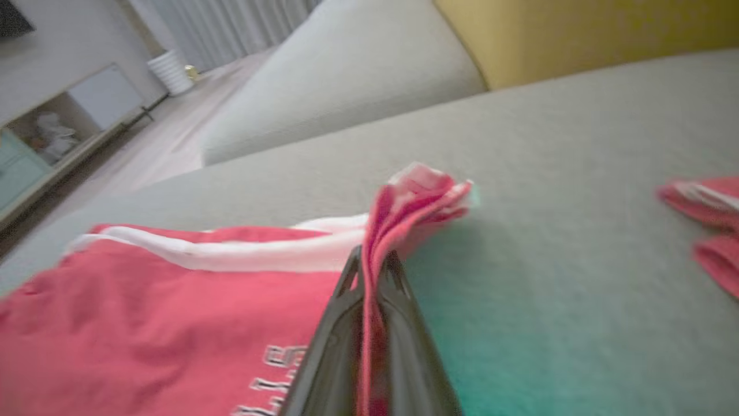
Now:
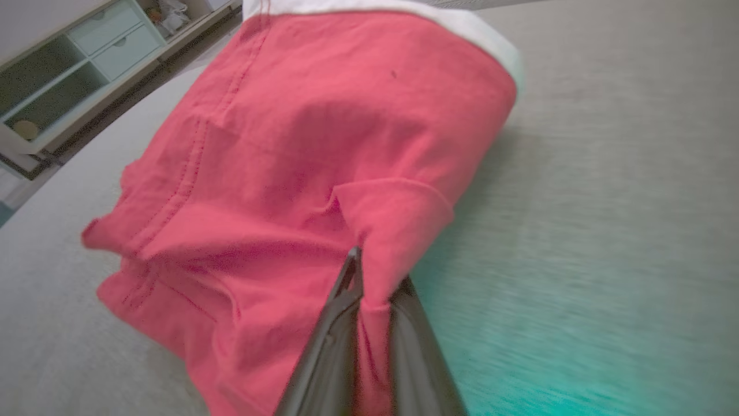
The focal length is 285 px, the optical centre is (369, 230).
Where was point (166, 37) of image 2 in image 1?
[52, 163]
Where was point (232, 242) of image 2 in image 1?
out of view
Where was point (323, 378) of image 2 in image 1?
on the gripper
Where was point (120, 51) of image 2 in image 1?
out of view
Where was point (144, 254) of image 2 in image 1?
out of view
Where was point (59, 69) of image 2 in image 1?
out of view
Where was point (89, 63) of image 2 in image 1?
out of view
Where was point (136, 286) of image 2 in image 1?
out of view
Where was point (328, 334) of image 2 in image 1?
on the gripper
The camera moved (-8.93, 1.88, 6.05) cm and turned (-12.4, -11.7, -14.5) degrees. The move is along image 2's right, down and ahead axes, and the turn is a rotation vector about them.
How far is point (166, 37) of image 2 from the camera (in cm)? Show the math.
In image 1: (52, 163)
Lens distortion: too large to triangulate
Depth by eye ≈ 192.8 cm
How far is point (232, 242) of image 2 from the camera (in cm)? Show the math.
In image 1: out of view, so can't triangulate
Depth by eye ≈ 10.2 cm
